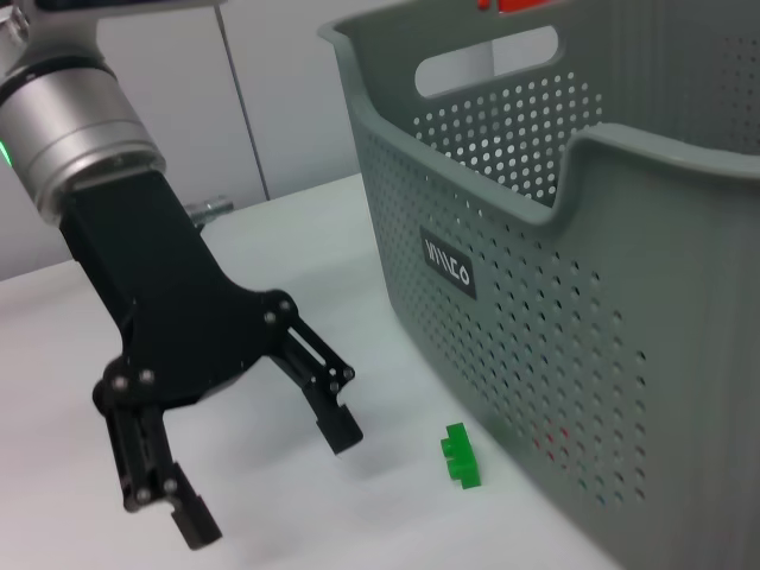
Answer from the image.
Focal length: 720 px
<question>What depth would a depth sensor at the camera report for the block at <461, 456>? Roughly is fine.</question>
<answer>35 centimetres.</answer>
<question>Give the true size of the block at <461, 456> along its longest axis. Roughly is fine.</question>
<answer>3 centimetres.</answer>
